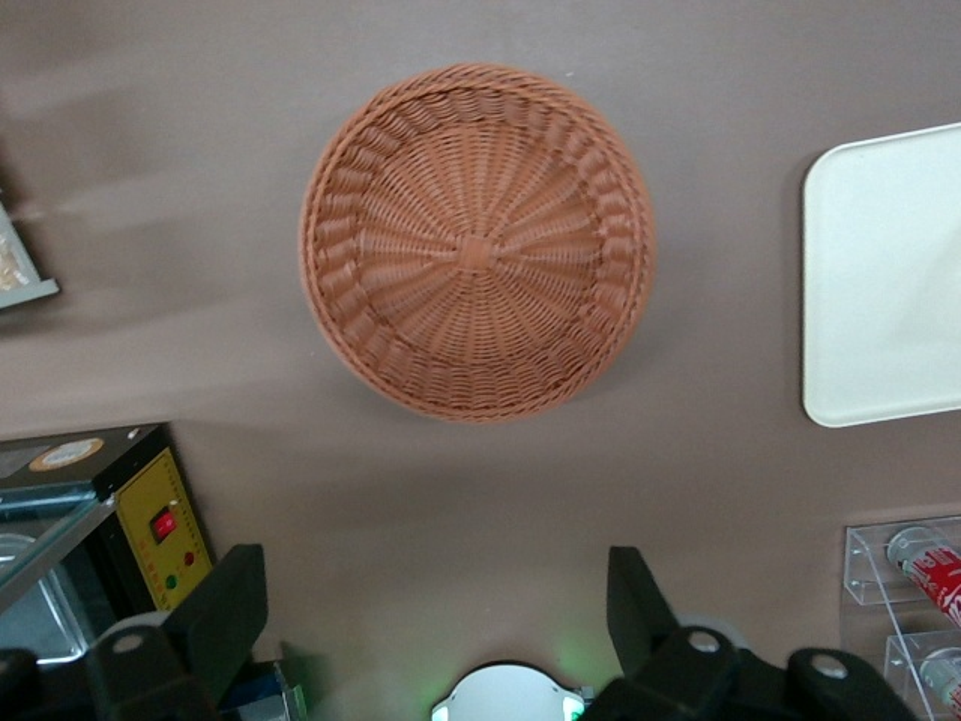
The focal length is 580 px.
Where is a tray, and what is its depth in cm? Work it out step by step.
Pixel: (888, 286)
Opposite edges: (881, 137), (881, 421)
Size in the image = 421 - 137 = 284 px
True size ≈ 26.6 cm
Distance = focal length × true size / size in the image = 580 × 26.6 / 284 = 54.3 cm
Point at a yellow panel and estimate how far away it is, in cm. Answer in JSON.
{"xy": [156, 526], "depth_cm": 55.9}
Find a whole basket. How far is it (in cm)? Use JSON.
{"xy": [478, 242], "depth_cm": 51.4}
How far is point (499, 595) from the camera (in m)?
0.67
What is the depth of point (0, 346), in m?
0.58
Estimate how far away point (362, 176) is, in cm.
48.7
